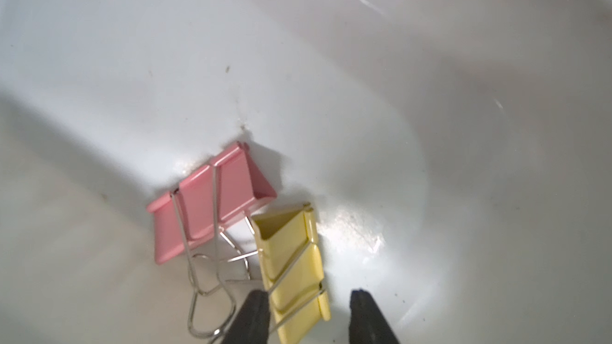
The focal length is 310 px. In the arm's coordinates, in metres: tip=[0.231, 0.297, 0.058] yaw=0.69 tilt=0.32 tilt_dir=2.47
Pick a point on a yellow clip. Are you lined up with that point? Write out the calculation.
Yellow clip: at (292, 258)
Spot straight below the gripper: (316, 242)
Error right in the image ≈ -0.010 m
Error up in the image ≈ -0.003 m
Image right, in the arm's axes = (cos(yaw), sin(yaw)) = (cos(0.69), sin(0.69)) = (0.771, 0.637)
Image up, in the arm's axes = (-sin(yaw), cos(yaw)) = (-0.637, 0.771)
Move = error right × image right + error up × image up = -0.010 × (0.771, 0.637) + (-0.003) × (-0.637, 0.771) = (-0.006, -0.009) m
Target = tip + move = (0.231, 0.297) + (-0.006, -0.009) = (0.225, 0.288) m
Distance to move = √((-0.006)² + (-0.009)²) = 0.011 m
Lined up (within 0.02 m)? 0.011 < 0.02, so yes
